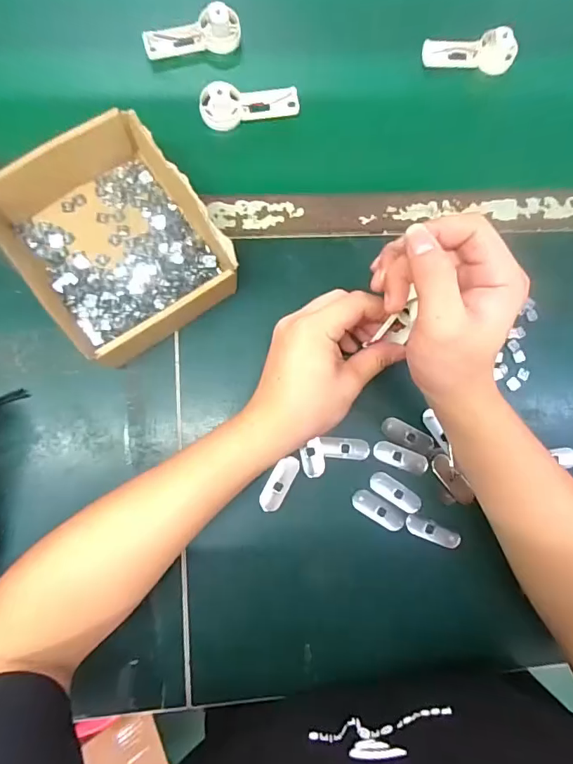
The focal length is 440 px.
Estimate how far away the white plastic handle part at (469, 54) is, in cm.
45.0
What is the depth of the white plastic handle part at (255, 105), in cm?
43.1
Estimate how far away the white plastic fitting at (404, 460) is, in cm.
39.9
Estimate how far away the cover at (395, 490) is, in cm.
39.5
